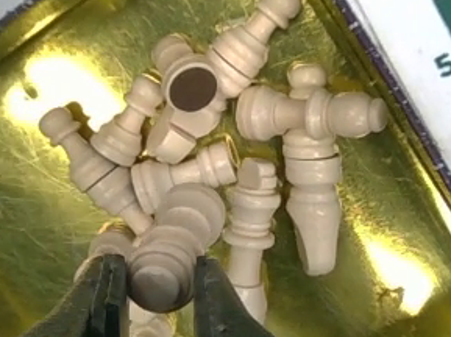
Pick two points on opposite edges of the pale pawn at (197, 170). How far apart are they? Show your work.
Actual size ≈ 3.2 cm
Edge pixels: (135, 191), (232, 159)
Apparent size = sqrt((232 - 135)^2 + (191 - 159)^2) = 102 px
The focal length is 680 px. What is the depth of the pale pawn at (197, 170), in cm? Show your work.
Depth = focal length * actual size / apparent size = 680 * 3.2 / 102 = 21.3 cm
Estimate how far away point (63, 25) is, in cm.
21.9
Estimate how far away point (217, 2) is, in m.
0.210
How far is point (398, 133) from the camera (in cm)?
21.3
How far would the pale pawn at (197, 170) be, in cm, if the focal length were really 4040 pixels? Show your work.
Depth = focal length * actual size / apparent size = 4040 * 3.2 / 102 = 126.7 cm
